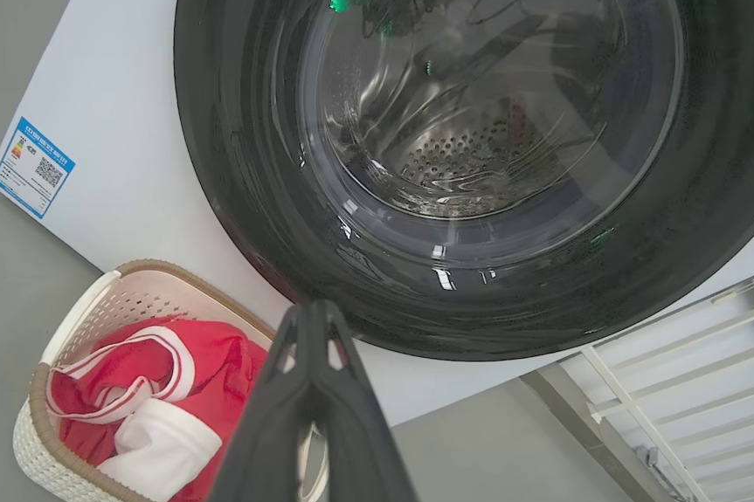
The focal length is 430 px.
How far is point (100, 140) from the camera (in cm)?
39.1
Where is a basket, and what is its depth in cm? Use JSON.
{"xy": [148, 289], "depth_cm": 42.7}
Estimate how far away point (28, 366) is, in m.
0.397
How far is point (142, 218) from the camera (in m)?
0.435
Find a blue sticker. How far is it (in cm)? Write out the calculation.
Location: (35, 167)
Opposite edges: (7, 149), (60, 189)
Apparent size = √((60 − 7)² + (189 − 149)²) = 66 px
Real size ≈ 6.3 cm
Depth = focal length × real size ÷ apparent size = 430 × 6.3 ÷ 66 = 41.0 cm
